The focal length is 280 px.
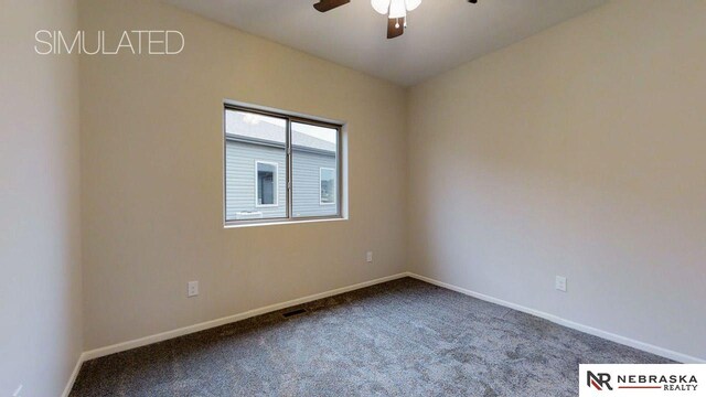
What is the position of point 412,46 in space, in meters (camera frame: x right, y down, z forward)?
(0.59, -1.51, 2.84)

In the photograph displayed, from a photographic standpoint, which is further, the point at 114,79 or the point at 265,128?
the point at 265,128

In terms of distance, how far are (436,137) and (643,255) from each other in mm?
2159

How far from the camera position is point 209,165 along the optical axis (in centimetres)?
239

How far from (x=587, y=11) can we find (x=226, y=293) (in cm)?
380

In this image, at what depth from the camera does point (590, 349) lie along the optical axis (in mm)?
2076

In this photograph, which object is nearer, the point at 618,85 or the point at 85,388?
the point at 85,388

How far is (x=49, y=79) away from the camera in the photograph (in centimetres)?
145

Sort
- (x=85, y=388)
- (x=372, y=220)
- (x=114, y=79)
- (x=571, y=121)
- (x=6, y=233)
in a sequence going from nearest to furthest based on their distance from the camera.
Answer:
(x=6, y=233) → (x=85, y=388) → (x=114, y=79) → (x=571, y=121) → (x=372, y=220)

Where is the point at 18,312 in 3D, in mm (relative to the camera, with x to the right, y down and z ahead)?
(-1325, 452, 1128)

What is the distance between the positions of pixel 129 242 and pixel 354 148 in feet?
7.52

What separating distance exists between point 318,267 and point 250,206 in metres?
0.95

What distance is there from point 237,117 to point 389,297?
2419 mm

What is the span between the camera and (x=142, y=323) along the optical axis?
6.93 ft

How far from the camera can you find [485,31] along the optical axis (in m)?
2.58

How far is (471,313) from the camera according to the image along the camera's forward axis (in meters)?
2.69

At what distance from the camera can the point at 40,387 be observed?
1.29 metres

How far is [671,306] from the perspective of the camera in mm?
1967

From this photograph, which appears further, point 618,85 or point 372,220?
point 372,220

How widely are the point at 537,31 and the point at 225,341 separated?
3.74 m

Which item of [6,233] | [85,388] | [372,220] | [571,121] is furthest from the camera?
[372,220]

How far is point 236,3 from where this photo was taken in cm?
219

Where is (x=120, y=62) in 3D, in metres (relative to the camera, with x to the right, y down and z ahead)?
(-1.65, -0.97, 2.03)
